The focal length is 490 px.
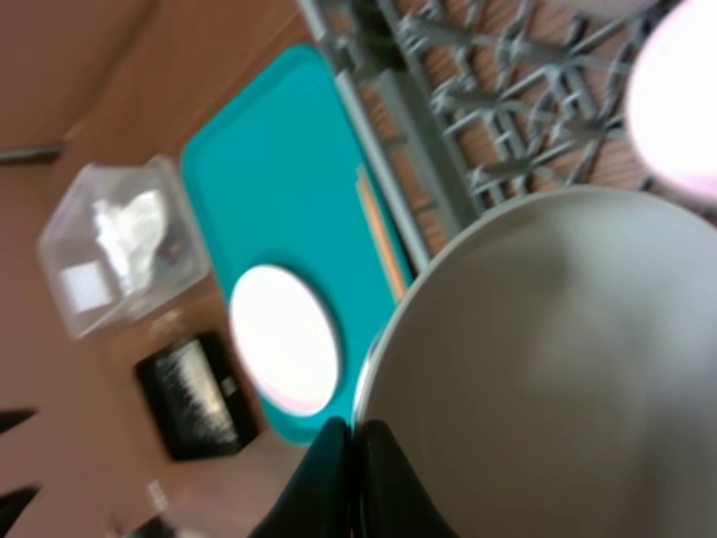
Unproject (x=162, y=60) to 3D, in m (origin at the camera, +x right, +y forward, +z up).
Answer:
(-0.263, 0.642, 0.279)

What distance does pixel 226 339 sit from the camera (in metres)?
0.695

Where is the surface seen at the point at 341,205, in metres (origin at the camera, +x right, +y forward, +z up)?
(-0.017, 0.489, 0.064)

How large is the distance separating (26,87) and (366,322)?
649 mm

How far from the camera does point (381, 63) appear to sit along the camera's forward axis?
35.6 cm

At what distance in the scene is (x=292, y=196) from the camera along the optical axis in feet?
1.748

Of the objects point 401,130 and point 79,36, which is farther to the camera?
point 79,36

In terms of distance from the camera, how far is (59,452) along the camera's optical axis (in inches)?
37.16

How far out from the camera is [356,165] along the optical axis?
1.523 feet

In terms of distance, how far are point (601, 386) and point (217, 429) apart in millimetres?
671

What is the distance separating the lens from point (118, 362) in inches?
39.20

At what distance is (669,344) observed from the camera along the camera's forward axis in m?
0.139

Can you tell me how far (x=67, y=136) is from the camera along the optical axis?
91.2 cm

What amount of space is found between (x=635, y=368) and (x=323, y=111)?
397mm

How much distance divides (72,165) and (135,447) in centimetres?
60.2

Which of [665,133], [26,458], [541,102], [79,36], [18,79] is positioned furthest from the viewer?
[26,458]

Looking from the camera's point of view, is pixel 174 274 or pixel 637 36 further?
pixel 174 274
